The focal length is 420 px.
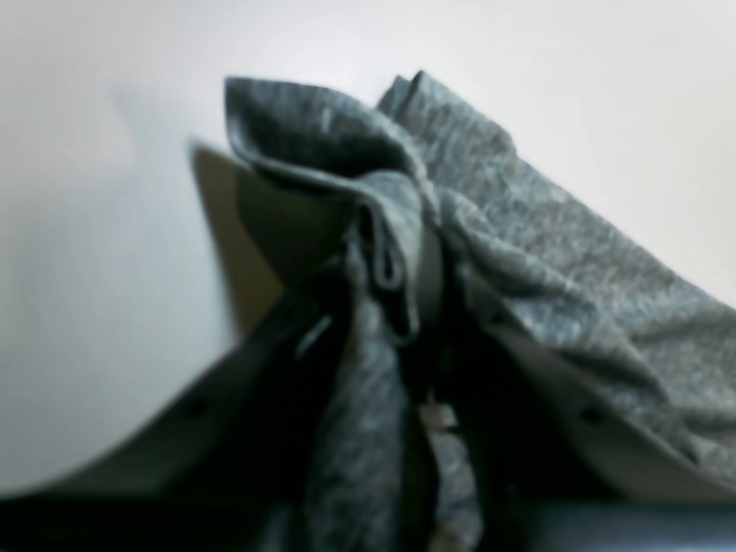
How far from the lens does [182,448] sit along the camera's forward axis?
0.189ft

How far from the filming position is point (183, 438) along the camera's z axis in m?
0.059

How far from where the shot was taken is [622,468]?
52 millimetres

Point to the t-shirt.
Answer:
[582, 284]

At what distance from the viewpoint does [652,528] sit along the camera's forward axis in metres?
0.040
